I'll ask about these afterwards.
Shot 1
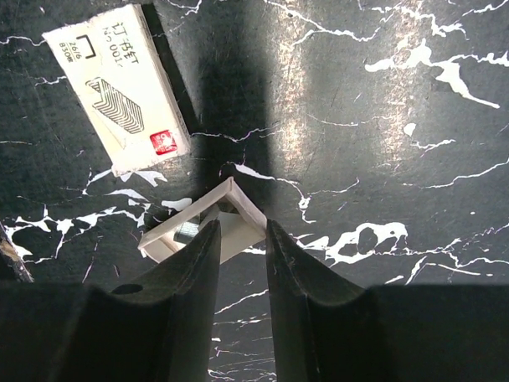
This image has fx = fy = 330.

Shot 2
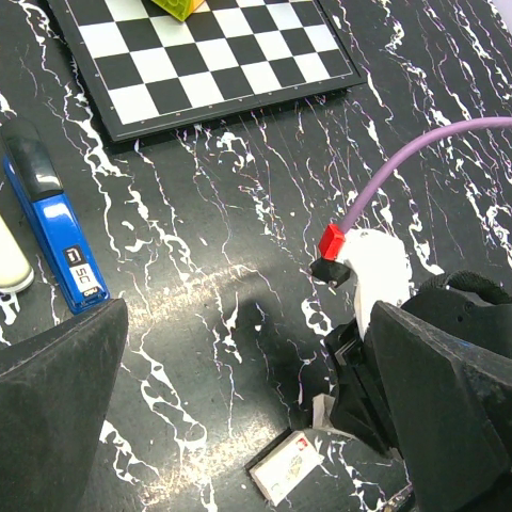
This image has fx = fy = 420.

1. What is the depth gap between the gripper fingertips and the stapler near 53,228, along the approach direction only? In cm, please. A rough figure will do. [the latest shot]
13 cm forward.
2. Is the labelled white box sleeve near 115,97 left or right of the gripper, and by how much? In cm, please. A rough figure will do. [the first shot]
Approximately 4 cm left.
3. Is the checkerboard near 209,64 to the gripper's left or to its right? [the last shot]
Easy: left.
